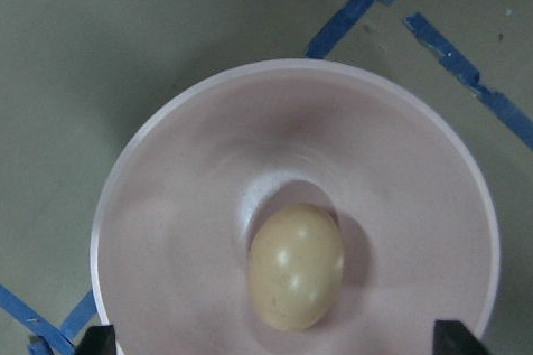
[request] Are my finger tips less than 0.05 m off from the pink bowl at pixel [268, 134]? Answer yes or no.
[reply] No
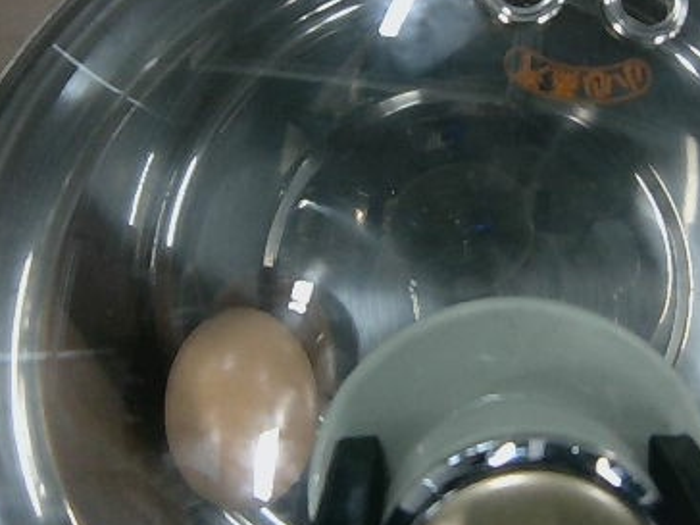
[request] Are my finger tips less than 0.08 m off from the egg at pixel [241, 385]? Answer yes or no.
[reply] No
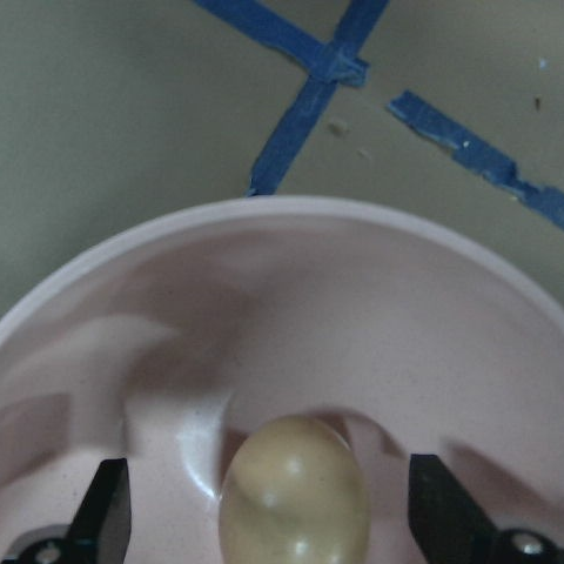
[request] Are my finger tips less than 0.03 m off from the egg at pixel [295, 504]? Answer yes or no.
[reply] Yes
